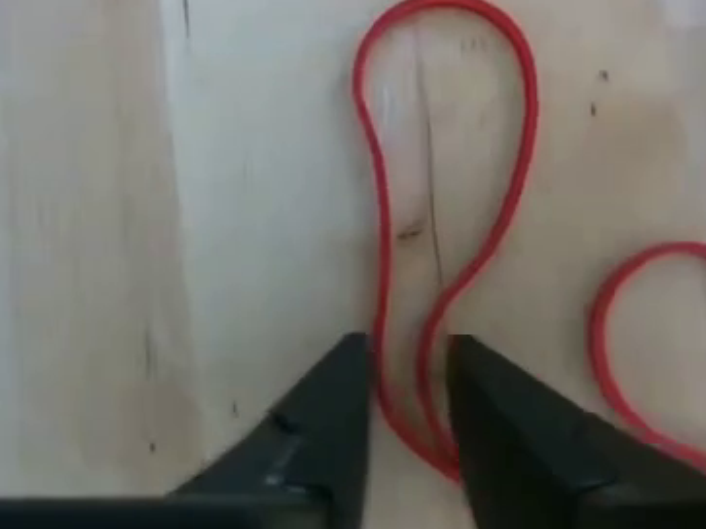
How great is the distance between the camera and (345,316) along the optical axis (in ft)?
0.363

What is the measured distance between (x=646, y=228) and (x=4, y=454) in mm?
120

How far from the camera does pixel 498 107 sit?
0.110 m

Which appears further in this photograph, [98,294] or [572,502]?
[98,294]

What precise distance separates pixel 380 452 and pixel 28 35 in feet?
0.321

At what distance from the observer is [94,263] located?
0.372ft

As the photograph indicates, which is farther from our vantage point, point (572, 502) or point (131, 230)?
point (131, 230)

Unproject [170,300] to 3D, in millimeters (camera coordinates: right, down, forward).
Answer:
(-32, 6, 112)

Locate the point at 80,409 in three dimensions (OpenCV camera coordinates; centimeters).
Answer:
(-4.8, 2.6, 11.3)

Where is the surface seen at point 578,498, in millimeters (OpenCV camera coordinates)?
(22, 23, 61)

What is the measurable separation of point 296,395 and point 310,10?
0.070 meters

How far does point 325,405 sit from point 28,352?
66 millimetres

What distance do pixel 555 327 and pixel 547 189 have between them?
24 mm

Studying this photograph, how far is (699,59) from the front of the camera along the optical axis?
108mm

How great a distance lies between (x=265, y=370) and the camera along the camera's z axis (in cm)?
11.1

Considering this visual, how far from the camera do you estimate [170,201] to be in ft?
0.371

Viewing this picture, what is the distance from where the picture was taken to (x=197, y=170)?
11.3 centimetres

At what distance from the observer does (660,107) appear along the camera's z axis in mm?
109

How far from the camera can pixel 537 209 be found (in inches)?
4.30

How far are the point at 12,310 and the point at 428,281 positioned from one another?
0.244 feet
